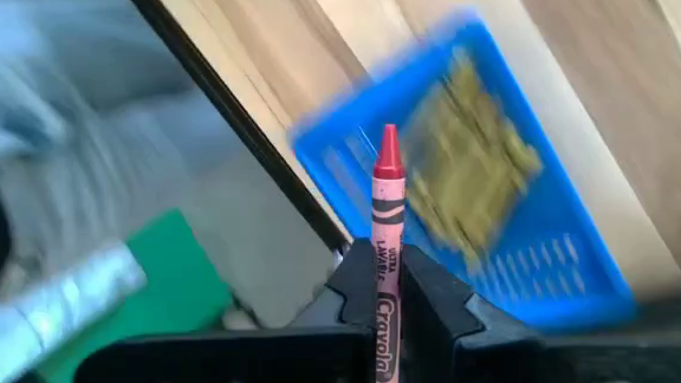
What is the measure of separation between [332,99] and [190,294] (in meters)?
1.798

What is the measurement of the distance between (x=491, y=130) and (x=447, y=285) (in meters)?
0.154

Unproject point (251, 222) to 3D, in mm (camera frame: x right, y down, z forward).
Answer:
(-352, 125, 1543)

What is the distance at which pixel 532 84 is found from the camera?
0.198 meters

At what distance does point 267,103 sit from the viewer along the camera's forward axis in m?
0.275

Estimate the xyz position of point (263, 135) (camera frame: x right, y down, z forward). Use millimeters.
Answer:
(-57, -42, 290)

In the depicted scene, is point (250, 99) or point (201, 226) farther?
point (201, 226)

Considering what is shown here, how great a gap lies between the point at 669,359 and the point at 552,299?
7.45 inches

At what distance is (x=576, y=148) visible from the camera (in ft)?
0.665

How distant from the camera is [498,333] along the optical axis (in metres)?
0.059

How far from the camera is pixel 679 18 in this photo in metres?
0.161

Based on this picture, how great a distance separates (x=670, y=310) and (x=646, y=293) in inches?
0.57

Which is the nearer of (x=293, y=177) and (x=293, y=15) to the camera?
(x=293, y=15)

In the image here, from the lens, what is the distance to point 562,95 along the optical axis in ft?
0.637

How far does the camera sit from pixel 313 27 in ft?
0.770

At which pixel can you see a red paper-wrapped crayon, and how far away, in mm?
[386,235], 93 mm

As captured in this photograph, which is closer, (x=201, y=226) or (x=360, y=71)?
(x=360, y=71)

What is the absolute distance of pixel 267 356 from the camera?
1.42 inches
